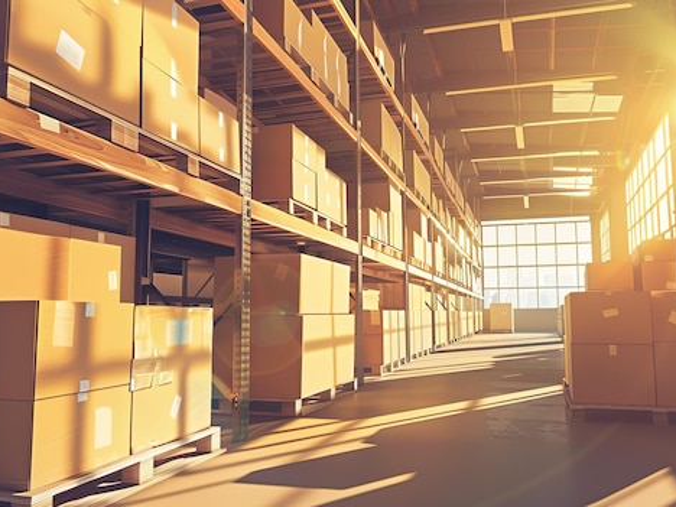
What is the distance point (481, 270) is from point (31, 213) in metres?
26.6

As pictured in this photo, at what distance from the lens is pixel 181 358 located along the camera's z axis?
3622mm

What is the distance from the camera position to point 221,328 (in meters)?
5.50

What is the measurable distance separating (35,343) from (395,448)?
96.2 inches

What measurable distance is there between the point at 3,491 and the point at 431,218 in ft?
37.1

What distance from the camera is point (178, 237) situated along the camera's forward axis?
590 centimetres

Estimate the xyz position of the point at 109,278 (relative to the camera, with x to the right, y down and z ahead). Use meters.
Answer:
(-1.32, 0.14, 3.37)

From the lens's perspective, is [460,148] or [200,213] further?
[460,148]

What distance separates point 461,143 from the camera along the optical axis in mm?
18225

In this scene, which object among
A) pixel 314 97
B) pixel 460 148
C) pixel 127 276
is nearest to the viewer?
pixel 127 276

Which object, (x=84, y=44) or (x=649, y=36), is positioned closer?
(x=84, y=44)

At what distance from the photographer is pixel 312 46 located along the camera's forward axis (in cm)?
586

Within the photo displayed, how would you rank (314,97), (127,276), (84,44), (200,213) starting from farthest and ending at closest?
(314,97) → (200,213) → (127,276) → (84,44)

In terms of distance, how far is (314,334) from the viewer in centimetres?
567

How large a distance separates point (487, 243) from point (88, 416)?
95.4ft

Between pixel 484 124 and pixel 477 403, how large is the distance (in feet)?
34.7

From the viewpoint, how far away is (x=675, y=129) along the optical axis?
10.9m

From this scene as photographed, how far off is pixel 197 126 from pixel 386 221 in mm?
5161

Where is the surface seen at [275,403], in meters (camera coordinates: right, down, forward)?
(-0.59, 1.42, 5.51)

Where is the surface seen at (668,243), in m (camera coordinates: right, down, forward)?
(5.28, -0.16, 9.22)

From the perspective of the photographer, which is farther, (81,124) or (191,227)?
(191,227)

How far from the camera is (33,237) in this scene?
2.95 metres

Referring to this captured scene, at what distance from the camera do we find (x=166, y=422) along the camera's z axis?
3435 millimetres
